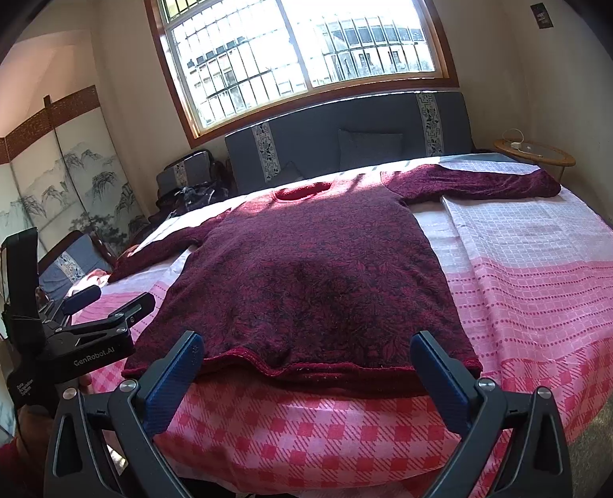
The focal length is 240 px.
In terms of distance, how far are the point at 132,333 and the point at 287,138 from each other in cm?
135.4

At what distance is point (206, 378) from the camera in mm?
214

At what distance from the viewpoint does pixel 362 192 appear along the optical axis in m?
0.477

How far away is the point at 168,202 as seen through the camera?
1.549m

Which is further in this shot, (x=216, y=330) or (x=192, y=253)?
(x=192, y=253)

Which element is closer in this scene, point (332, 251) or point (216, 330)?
point (216, 330)

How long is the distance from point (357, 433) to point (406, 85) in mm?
1672

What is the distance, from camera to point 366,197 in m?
0.449

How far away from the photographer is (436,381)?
77 millimetres

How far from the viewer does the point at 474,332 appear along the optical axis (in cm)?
17.2

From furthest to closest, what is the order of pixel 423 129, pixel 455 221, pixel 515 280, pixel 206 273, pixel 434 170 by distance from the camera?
pixel 423 129
pixel 434 170
pixel 206 273
pixel 455 221
pixel 515 280

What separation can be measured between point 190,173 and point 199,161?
0.370ft

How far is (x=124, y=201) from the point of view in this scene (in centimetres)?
169.0

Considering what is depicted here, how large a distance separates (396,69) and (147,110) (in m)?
1.901

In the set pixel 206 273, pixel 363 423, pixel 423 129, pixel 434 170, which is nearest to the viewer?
pixel 363 423

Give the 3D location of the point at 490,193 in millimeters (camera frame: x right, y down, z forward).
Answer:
(341, -110, 357)

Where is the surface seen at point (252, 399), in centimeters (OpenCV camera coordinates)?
(-4.8, 13.2, 18.5)

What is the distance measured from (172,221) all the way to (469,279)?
934 millimetres

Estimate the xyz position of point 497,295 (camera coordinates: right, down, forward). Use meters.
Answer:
(0.191, 0.043, 0.188)

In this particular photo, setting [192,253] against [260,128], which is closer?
[192,253]

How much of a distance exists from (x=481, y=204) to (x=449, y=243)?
0.149 meters

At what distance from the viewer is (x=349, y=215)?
40.0cm

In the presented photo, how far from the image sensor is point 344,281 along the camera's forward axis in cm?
24.7
